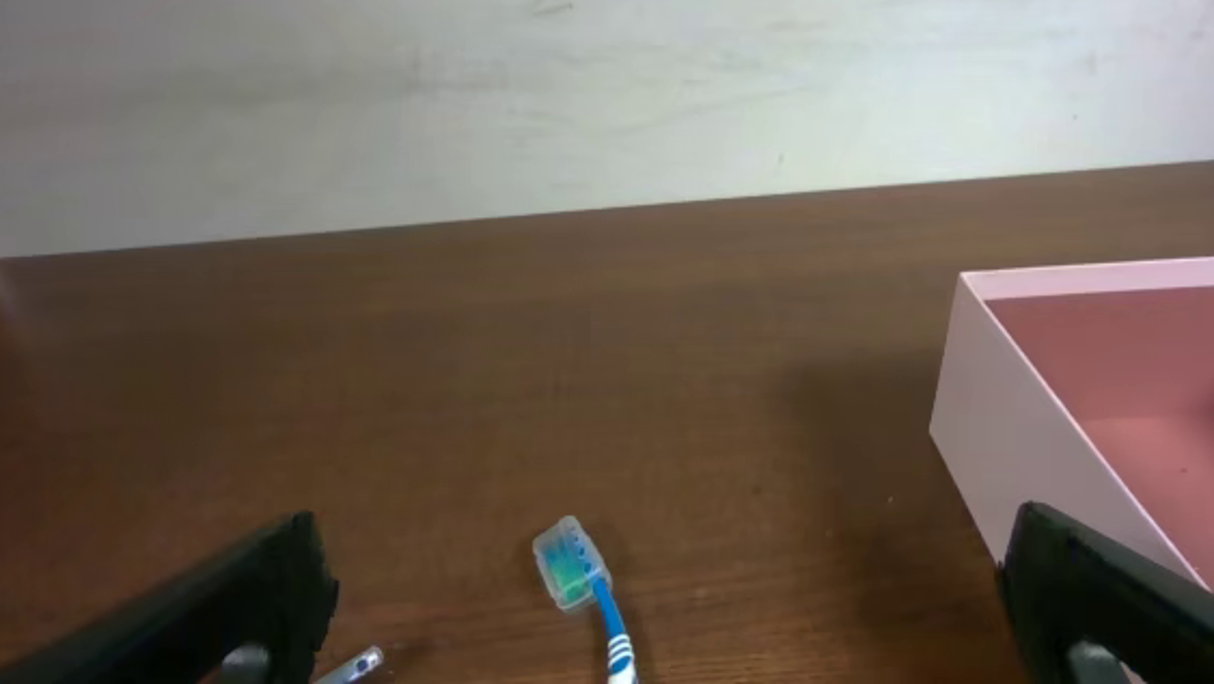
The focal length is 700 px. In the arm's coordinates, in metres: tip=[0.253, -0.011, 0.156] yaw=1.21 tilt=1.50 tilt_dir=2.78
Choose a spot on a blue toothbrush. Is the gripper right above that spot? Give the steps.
Blue toothbrush: at (576, 577)
Where the gripper would land: below the image
Offset right in the image: about -0.044 m
Offset up in the image: about 0.118 m
Image right, in the arm's axes = (cos(yaw), sin(yaw)) = (cos(1.21), sin(1.21)) = (0.353, 0.936)
Image up, in the arm's axes = (-sin(yaw), cos(yaw)) = (-0.936, 0.353)
Move = offset right * image right + offset up * image up = -0.044 * (0.353, 0.936) + 0.118 * (-0.936, 0.353) = (-0.126, 0.000) m
Target = tip + move = (0.253, -0.011) + (-0.126, 0.000) = (0.127, -0.011) m
Distance to move = sqrt((-0.126)^2 + 0.000^2) = 0.126 m
Lined up (within 0.02 m)? 0.126 >= 0.02, so no
